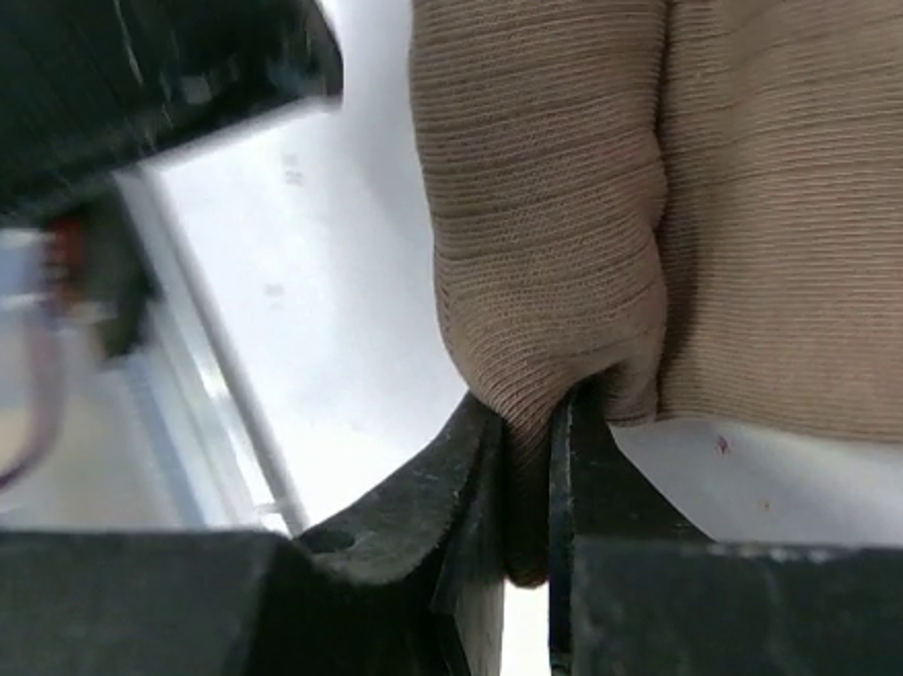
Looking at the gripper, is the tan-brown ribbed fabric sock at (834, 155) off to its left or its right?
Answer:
Right!
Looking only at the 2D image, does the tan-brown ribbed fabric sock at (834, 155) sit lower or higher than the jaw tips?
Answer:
Higher
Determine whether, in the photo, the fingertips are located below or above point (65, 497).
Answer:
Above
